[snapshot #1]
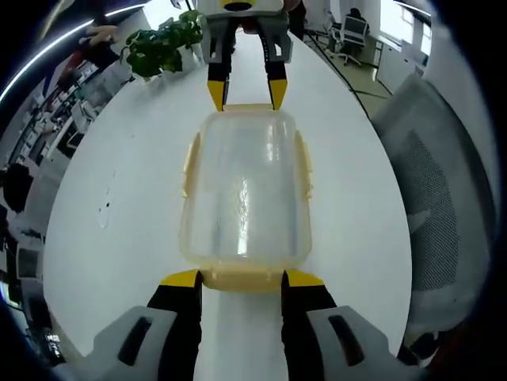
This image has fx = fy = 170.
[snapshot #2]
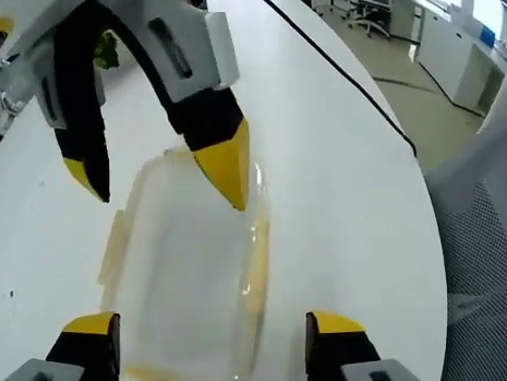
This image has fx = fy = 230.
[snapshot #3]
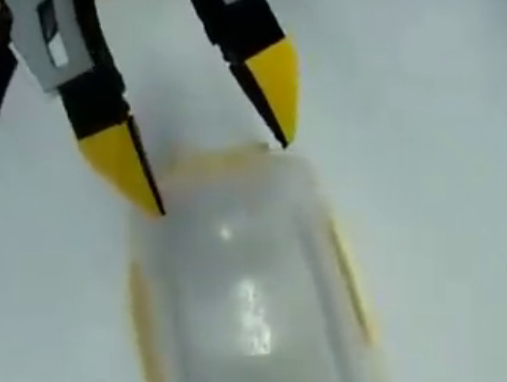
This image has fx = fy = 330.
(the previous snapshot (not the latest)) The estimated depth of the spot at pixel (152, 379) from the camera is 14.7 cm.
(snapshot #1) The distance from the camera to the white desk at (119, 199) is 28.1 cm.
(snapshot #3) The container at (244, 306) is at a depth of 21.9 cm.
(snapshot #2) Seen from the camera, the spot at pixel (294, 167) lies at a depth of 25.8 cm.
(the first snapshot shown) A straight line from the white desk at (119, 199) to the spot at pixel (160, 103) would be 33.1 cm long.
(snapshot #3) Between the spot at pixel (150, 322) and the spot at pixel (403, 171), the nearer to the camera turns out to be the spot at pixel (150, 322).
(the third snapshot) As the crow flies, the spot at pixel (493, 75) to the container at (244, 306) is 45.1 cm.
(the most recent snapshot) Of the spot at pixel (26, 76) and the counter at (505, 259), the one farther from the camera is the spot at pixel (26, 76).
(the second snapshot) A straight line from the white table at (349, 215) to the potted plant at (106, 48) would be 58.6 cm long.
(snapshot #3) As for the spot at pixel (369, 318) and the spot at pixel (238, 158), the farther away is the spot at pixel (238, 158).
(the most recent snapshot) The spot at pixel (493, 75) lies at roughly 36.5 cm from the camera.
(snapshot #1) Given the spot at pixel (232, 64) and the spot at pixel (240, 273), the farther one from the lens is the spot at pixel (232, 64).
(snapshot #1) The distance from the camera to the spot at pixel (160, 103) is 42.8 cm.
